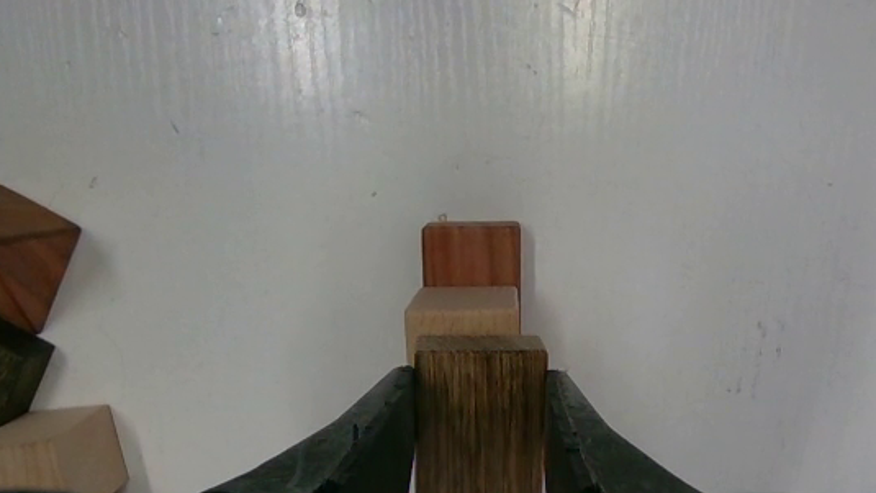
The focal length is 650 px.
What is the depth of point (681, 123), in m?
0.20
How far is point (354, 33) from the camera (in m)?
0.19
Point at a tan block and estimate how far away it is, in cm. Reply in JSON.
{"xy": [462, 313], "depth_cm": 16.3}
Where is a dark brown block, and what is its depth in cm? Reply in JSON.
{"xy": [480, 472], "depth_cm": 14.8}
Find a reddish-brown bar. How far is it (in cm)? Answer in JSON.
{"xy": [470, 254], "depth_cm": 19.4}
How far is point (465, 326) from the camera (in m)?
0.16
